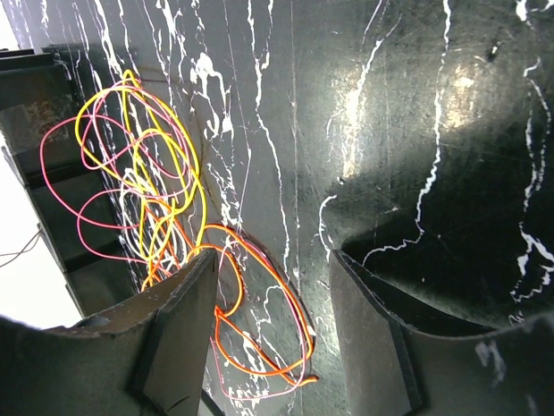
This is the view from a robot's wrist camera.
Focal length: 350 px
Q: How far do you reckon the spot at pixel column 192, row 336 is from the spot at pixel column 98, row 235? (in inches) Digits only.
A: 16.0
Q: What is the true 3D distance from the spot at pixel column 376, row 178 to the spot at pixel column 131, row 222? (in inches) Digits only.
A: 13.3
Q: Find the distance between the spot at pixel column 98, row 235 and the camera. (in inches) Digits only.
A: 17.9
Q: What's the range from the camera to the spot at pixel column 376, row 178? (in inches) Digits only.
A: 4.7
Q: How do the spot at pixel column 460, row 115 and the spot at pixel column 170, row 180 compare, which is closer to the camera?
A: spot at pixel column 460, row 115
